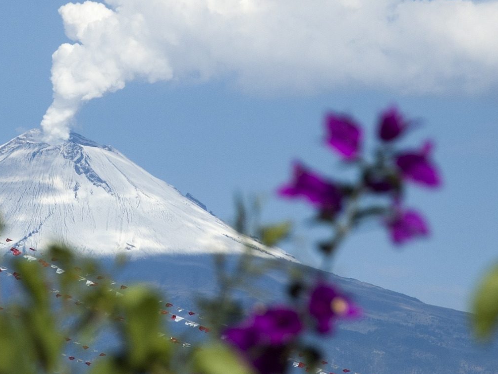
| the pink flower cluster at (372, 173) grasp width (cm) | 10.4 |
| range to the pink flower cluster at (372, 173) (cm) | 96.5 |
